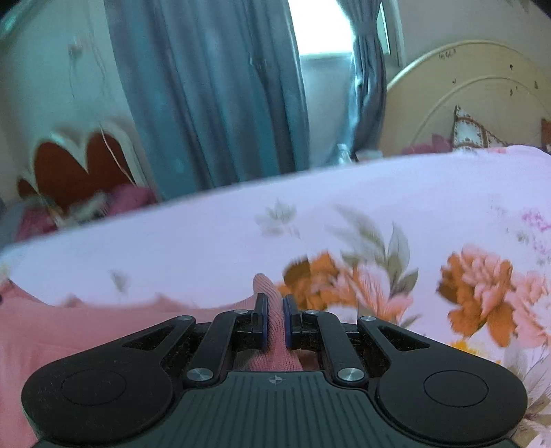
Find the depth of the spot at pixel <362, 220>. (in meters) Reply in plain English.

The spot at pixel <362, 220> is at a depth of 0.287 m.

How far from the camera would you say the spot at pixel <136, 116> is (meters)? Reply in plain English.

From the lens, the spot at pixel <136, 116> is about 1.046 m away.

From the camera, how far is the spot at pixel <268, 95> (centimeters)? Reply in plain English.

The spot at pixel <268, 95> has a depth from the camera of 97.7 cm.

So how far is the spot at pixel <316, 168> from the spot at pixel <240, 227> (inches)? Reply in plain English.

The straight-line distance between the spot at pixel <316, 168> and the spot at pixel <240, 227> is 36.9 in.

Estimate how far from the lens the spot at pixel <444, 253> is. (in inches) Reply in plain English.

Along the camera's viewing axis, the spot at pixel <444, 253> is 8.7 in out.

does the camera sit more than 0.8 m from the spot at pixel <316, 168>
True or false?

True

